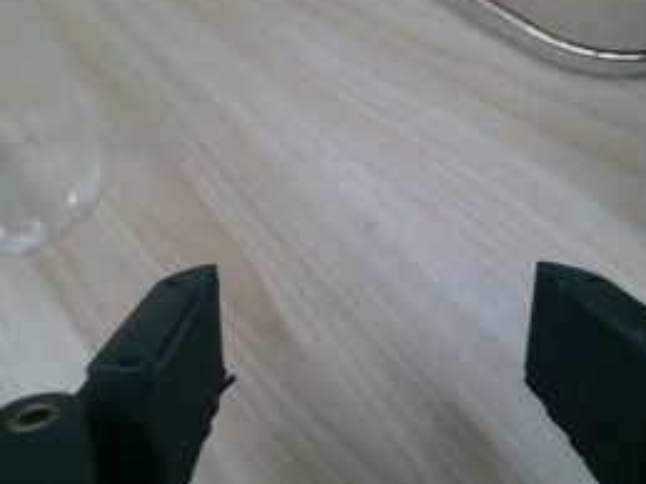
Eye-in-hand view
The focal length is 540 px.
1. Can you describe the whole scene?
The camera looks down at a pale wooden surface with diagonal grain, with two dark gripper fingers reaching in from the lower left and lower right. A clear, rounded transparent object is partly visible at the left edge. A curved, shiny metal piece shows in the top right corner.
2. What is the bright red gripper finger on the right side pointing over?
The finger on the right is black, not red, and it is over a wooden surface.
3. For this image, determine the depth of pixel [577, 46]. (in mm)
The camera depth at pixel [577, 46] is 173 millimetres.
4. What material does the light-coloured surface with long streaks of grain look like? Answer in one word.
Wood
